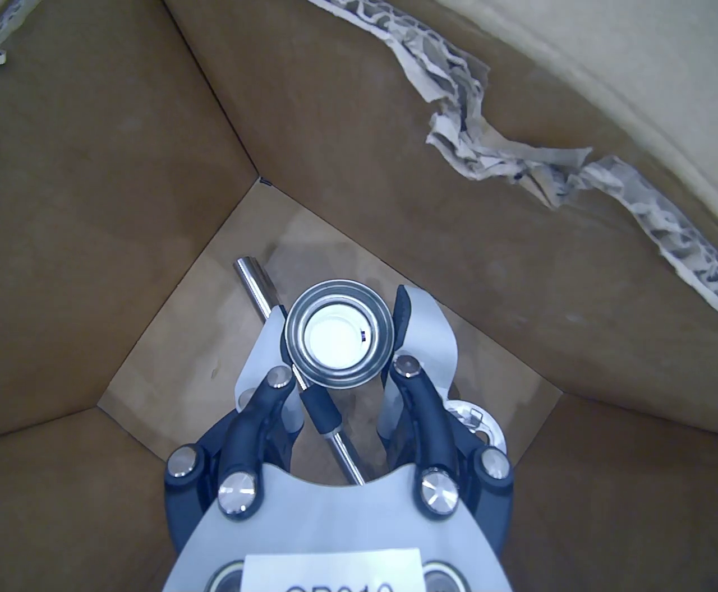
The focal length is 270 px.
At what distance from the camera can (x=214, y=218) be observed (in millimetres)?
200

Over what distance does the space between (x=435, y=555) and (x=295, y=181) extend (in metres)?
0.19

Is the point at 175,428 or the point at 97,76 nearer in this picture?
the point at 97,76

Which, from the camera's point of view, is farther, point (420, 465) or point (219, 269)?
point (219, 269)

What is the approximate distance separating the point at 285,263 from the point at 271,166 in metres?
0.07

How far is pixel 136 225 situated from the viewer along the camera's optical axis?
14.3 centimetres

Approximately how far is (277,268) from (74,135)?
0.13m

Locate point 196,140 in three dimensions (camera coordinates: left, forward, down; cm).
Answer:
(8.4, 14.4, -8.7)

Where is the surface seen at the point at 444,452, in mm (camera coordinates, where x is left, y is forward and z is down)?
(-24, 68, 39)

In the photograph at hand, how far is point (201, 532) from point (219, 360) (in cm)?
16.2

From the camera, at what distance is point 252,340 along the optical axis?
208 millimetres

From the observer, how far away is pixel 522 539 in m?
0.16

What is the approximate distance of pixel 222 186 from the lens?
0.611 feet

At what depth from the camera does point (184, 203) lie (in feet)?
0.54

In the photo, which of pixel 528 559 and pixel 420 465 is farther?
pixel 528 559

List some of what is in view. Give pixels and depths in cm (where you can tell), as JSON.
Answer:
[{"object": "steel rod", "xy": [255, 281], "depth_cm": 18.8}, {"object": "metal can", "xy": [338, 340]}]

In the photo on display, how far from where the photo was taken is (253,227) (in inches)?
8.44

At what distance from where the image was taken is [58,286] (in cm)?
12.2
